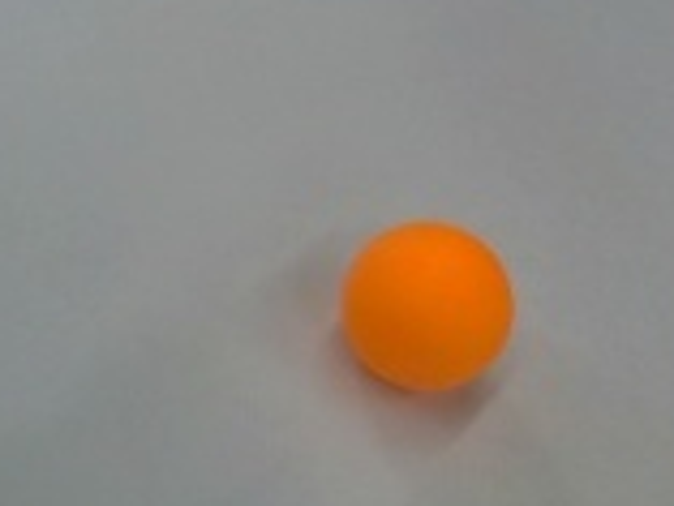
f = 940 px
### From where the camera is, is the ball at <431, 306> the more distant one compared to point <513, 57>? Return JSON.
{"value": false}

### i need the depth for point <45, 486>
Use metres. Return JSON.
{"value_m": 0.192}

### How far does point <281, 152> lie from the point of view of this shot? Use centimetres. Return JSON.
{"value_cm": 28.3}

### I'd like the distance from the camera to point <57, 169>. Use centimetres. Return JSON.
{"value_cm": 25.2}

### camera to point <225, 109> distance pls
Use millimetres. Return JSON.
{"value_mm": 288}

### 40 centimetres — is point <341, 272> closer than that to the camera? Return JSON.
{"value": true}

